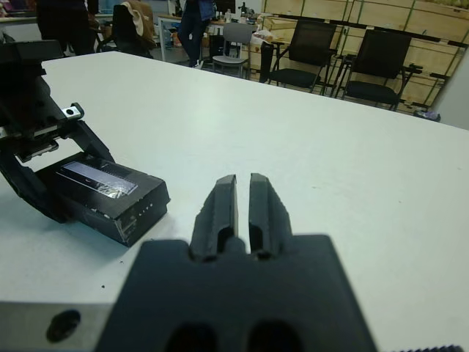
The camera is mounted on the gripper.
<question>Determine the physical width of the box seen at (118,199).</question>
<answer>Around 5.9 cm</answer>
<question>Camera-to-box seen at (118,199) range?</question>
<answer>Around 17.2 cm</answer>
<question>I'm curious how long the box seen at (118,199) is.</question>
<answer>Around 11.6 cm</answer>
